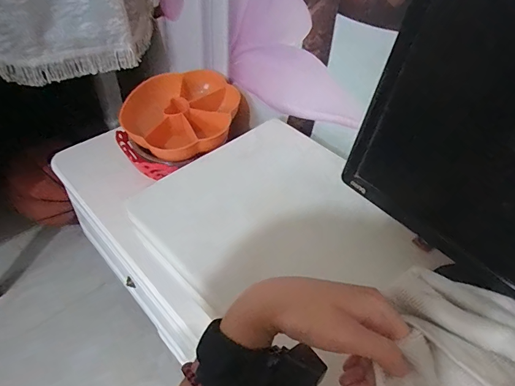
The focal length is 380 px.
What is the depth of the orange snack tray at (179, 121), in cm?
74.8
